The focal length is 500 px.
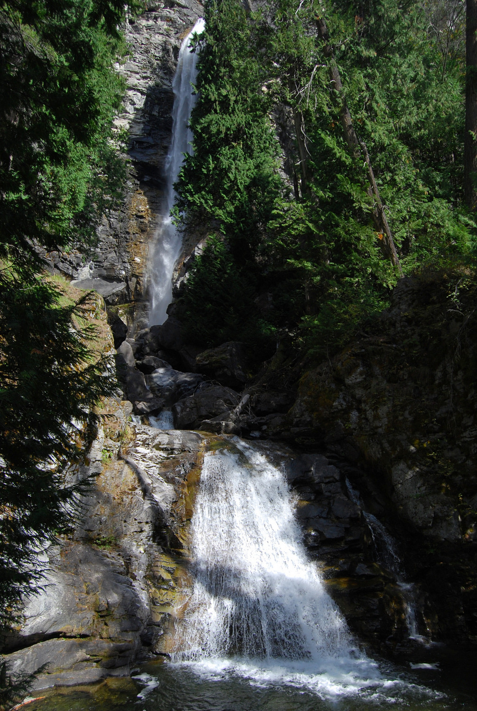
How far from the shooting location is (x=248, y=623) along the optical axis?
740 centimetres

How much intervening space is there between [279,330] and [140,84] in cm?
1949

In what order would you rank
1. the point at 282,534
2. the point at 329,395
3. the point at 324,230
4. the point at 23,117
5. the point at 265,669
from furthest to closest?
the point at 324,230 → the point at 329,395 → the point at 282,534 → the point at 265,669 → the point at 23,117

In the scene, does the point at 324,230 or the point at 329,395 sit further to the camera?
the point at 324,230

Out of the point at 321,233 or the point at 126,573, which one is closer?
the point at 126,573

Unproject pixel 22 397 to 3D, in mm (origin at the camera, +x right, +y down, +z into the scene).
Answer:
(-1734, 336, 3999)

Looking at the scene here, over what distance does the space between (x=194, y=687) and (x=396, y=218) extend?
11344mm

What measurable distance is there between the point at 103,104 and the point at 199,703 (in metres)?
14.1

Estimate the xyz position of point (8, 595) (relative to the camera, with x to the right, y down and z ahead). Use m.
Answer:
(-1.69, 1.77, 3.65)

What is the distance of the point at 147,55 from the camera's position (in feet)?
92.9

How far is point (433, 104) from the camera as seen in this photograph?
1611 centimetres

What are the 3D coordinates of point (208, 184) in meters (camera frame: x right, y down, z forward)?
(-1.20, -6.79, 19.71)

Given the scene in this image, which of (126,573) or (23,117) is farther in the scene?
(126,573)

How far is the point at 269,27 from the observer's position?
13329 mm

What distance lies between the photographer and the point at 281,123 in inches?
963

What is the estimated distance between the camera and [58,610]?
6.55m

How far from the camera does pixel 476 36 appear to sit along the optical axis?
1243 centimetres

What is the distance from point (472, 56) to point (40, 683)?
51.5 ft

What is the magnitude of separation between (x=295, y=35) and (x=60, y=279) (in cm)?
843

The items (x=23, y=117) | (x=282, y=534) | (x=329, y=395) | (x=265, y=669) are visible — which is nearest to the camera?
(x=23, y=117)

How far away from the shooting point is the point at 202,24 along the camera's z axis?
99.6ft

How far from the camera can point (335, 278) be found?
1310cm

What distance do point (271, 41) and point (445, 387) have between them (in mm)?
9836
